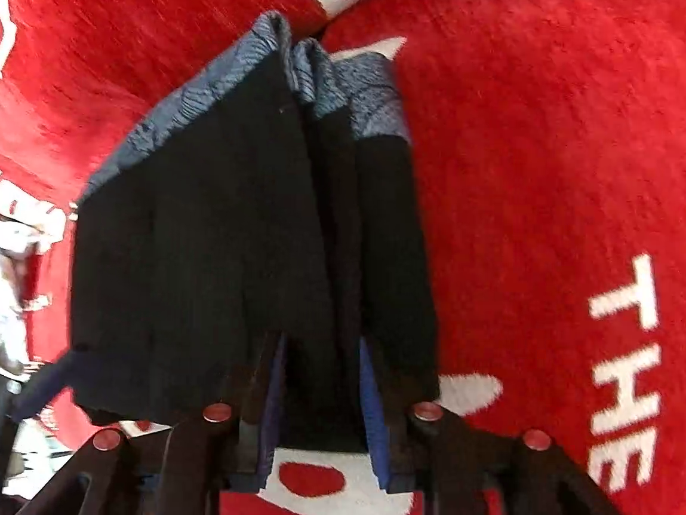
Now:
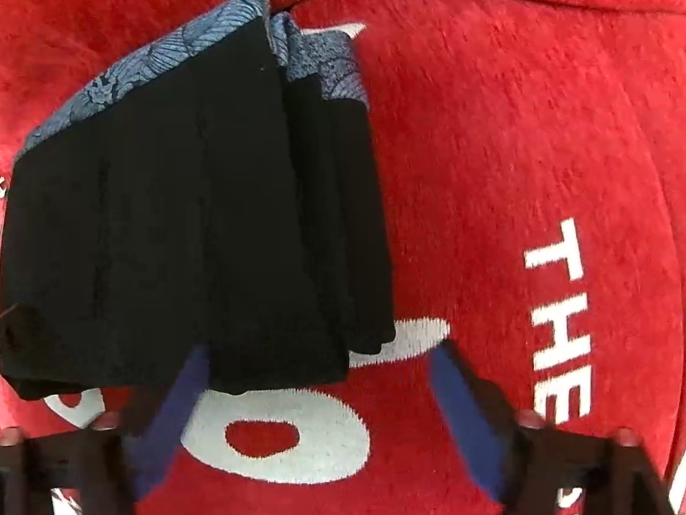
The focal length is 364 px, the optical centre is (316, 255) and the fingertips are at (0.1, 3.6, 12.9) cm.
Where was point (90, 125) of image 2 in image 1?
[137, 172]
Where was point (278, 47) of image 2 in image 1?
[301, 81]
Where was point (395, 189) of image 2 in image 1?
[445, 234]
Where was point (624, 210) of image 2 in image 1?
out of view
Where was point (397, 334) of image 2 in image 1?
[443, 391]
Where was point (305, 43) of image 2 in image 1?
[334, 72]
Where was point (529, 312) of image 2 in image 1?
[592, 369]
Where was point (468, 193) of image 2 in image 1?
[527, 232]
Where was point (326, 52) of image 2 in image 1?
[357, 81]
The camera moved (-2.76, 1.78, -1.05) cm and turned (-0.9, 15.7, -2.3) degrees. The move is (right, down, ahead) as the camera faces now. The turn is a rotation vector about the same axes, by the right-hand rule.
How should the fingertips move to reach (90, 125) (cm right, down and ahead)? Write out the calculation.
Match in image 1: (137, 172)
Lens distortion: too large to triangulate
Depth by eye ~ 20.3 cm
Right of the camera ~ -15.5 cm
Down from the camera ~ -8.9 cm
From the fingertips = (right, down, depth) - fingertips = (-15.5, -8.9, 20.3) - (0.1, 3.6, 12.9) = (-15.6, -12.5, 7.4) cm
Is that point where the fingertips would close? no
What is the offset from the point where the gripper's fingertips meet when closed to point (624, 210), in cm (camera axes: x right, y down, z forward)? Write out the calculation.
Match in image 1: out of view, so can't triangulate
Depth by eye ~ 12.4 cm
Right of the camera ~ 14.5 cm
Down from the camera ~ -2.1 cm
From the fingertips = (right, down, depth) - fingertips = (14.5, -2.1, 12.4) - (0.1, 3.6, 12.9) = (14.4, -5.7, -0.5) cm
Is that point where the fingertips would close? no
